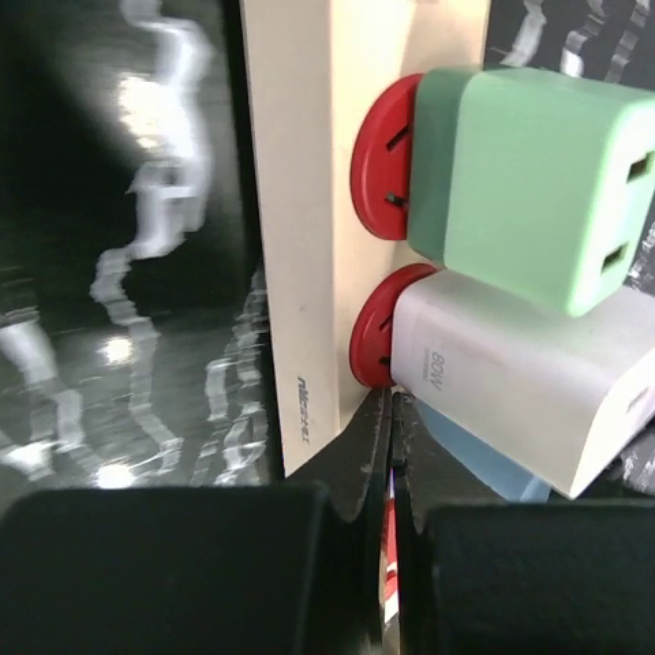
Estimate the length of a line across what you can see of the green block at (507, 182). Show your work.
Real size ≈ 4.8 cm
Endpoints: (412, 163), (647, 211)
Apparent size = sqrt((647 - 412)^2 + (211 - 163)^2) = 240 px
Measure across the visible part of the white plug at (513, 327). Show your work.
Real size ≈ 6.3 cm
Endpoints: (434, 275), (650, 418)
Apparent size = sqrt((650 - 434)^2 + (418 - 275)^2) = 259 px
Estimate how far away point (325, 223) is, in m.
0.11
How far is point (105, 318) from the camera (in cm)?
13.0
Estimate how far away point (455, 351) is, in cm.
12.2
